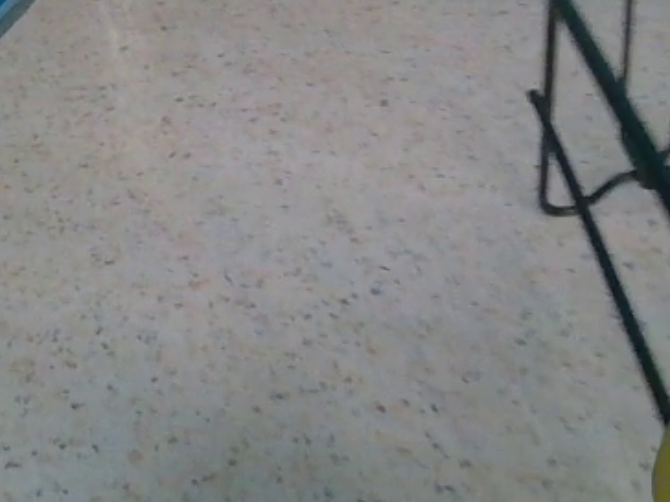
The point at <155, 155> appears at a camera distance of 12.5 inches.
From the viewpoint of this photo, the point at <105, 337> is 10.1 inches away.
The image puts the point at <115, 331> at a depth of 10.1 inches.
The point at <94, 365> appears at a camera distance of 9.8 inches.
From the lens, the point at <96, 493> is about 8.7 inches away.
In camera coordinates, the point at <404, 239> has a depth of 11.2 inches.
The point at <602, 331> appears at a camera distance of 10.1 inches.
